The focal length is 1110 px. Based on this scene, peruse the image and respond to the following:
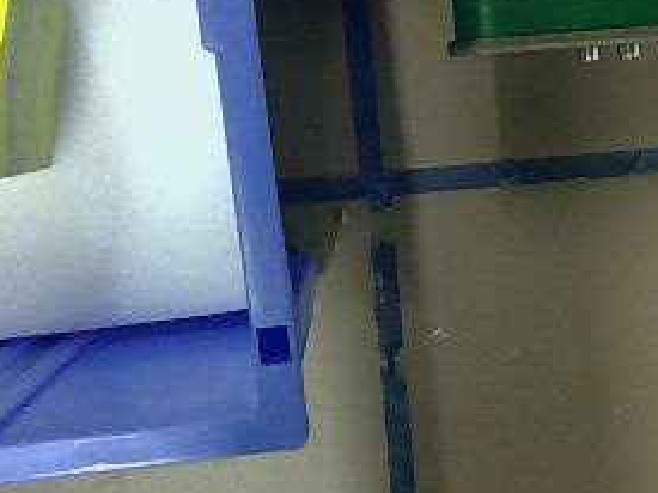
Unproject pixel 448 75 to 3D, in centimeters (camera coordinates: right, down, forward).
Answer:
(4.6, -6.7, 42.6)

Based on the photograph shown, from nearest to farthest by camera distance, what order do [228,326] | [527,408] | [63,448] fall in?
[63,448], [228,326], [527,408]

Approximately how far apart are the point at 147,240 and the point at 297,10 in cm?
10.2

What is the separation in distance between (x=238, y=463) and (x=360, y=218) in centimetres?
11.1

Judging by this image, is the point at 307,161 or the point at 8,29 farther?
the point at 307,161

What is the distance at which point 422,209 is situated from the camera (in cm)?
43.5

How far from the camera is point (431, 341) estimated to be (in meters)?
0.441

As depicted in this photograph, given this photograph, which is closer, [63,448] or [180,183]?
[63,448]

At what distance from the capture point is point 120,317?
40.3cm

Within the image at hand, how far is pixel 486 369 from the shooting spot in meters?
0.443

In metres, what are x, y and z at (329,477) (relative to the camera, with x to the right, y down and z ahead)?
(0.000, 0.093, 0.450)

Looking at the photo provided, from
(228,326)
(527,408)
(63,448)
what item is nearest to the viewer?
(63,448)

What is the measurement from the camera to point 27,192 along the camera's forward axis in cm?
40.0

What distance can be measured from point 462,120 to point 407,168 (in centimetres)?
2.9

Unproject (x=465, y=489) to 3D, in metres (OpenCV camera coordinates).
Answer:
(0.055, 0.099, 0.449)

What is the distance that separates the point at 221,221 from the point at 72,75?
0.072 m

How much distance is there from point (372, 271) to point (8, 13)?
0.168 m

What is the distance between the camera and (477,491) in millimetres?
450

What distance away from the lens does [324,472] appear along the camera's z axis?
1.474ft

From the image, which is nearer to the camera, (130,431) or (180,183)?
(130,431)

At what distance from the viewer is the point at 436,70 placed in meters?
0.426

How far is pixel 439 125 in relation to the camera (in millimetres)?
430

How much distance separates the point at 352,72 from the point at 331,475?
161 mm
